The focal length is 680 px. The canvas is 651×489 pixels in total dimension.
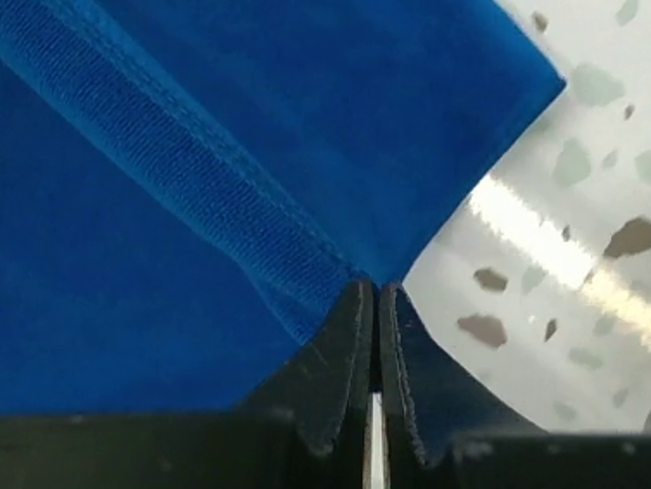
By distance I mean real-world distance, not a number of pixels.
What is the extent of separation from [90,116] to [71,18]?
25 mm

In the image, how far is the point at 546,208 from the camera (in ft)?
0.880

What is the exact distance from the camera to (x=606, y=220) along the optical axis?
26.5 cm

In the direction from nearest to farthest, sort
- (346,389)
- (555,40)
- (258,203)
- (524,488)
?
1. (524,488)
2. (346,389)
3. (258,203)
4. (555,40)

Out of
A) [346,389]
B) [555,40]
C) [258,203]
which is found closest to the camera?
[346,389]

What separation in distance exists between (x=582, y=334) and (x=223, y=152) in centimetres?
17.6

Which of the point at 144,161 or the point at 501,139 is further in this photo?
the point at 501,139

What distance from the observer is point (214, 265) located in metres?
0.285

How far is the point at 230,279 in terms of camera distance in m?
0.284

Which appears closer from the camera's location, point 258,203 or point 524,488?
point 524,488

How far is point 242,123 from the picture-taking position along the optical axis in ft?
0.893

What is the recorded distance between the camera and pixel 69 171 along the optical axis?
29.1cm

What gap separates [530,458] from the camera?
0.105 feet

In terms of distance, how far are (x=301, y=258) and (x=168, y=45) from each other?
0.149 m

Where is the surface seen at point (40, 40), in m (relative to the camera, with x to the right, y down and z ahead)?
(-0.073, -0.053, 0.180)

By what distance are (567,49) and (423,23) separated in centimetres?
5.9

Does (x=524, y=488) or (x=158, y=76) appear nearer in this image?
(x=524, y=488)

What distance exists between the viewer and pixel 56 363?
0.984 feet

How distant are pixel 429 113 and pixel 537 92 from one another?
44mm

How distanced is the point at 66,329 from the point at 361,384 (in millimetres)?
235

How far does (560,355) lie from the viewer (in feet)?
0.894

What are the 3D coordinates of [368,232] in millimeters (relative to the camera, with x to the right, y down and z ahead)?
(17, -5, 270)

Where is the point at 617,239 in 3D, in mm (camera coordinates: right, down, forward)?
(118, -2, 265)
